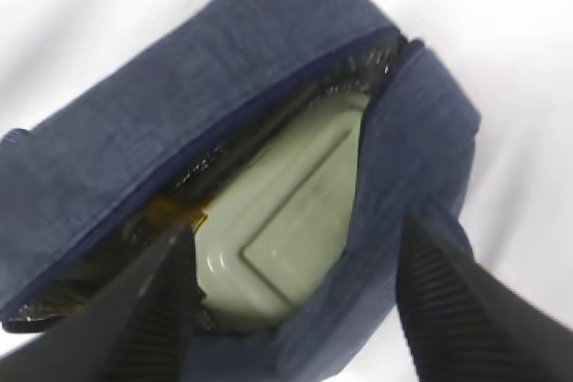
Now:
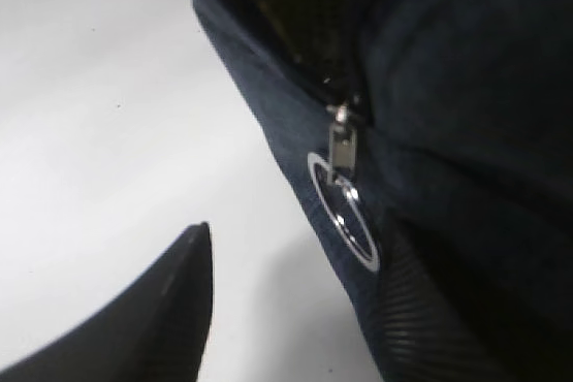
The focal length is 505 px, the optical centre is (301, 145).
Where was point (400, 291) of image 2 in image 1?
on the gripper
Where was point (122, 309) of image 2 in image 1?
on the gripper
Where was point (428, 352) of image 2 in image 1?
on the gripper
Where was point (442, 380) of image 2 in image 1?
on the gripper
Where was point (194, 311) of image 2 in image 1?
on the gripper
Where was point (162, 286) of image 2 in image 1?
on the gripper
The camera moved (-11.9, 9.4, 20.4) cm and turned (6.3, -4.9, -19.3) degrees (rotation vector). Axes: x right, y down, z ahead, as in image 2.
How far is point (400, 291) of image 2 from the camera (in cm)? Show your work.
In image 1: it moves with the camera, so can't triangulate
Depth ~ 10.3 cm
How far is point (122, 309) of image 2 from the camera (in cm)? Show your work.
In image 1: it moves with the camera, so can't triangulate
Depth ~ 8.1 cm
